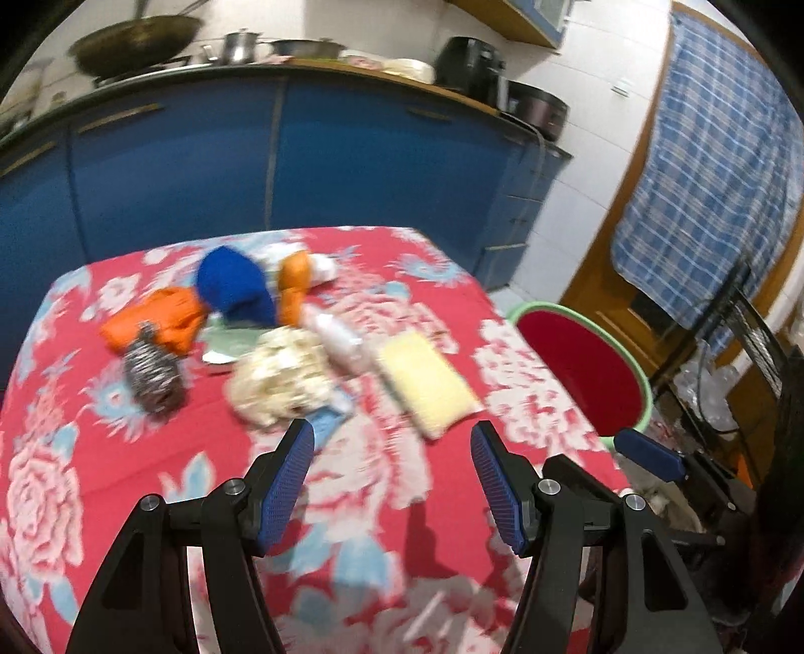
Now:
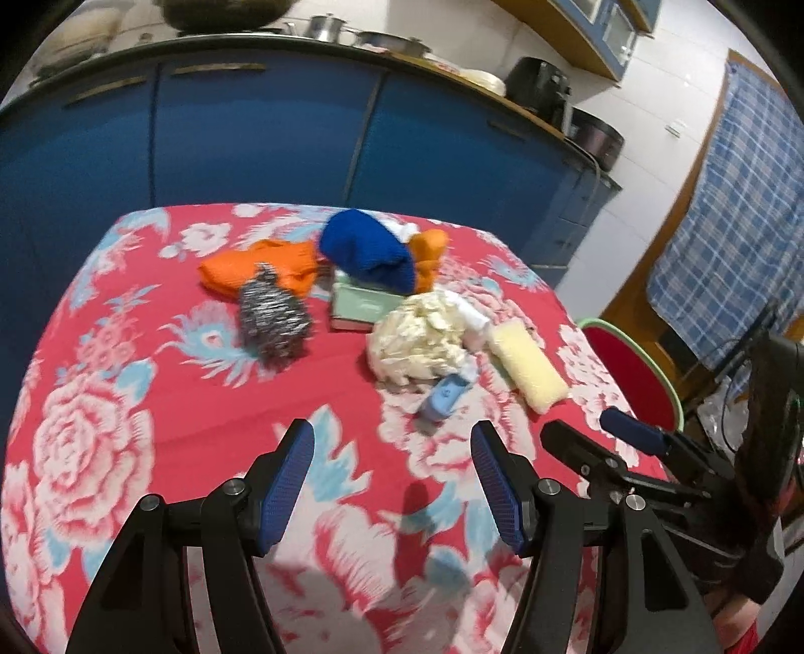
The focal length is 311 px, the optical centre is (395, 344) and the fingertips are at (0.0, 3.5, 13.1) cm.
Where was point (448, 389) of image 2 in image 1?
[323, 422]
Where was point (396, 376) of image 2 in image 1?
[257, 418]
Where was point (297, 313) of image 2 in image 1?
[163, 369]
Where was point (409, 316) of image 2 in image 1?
[257, 357]
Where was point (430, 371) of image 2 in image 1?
[291, 409]
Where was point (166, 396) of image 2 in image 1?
[85, 455]
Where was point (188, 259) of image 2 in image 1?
[102, 319]
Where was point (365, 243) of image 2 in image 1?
[225, 283]
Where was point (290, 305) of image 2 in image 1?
[157, 363]
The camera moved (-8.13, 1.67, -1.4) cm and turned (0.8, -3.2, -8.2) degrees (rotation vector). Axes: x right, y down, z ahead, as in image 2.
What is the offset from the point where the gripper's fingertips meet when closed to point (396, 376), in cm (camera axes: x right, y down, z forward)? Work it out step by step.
In image 1: (257, 418)
Lens distortion: too large to triangulate
Estimated depth ~ 19.3 cm
Right of the camera = (x - centre x) * depth / focal length = (396 - 395) * 19.3 / 311 = 0.1 cm
Down from the camera = (y - centre y) * depth / focal length = (376 - 344) * 19.3 / 311 = 2.0 cm
Offset = (right, down, depth) - fingertips = (0.1, 2.0, 19.3) - (0.0, 3.5, 13.1) = (0.1, -1.5, 6.2) cm
Between the fingers? no
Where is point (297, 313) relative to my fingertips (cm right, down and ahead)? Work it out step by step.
In image 1: (163, 369)
Lens distortion: too large to triangulate
Estimated depth ~ 17.8 cm
Right of the camera ~ -5.8 cm
Down from the camera ~ -1.9 cm
Offset = (right, down, depth) - fingertips = (-5.8, -1.9, 17.8) - (0.0, 3.5, 13.1) = (-5.8, -5.4, 4.7) cm
Between the fingers? no
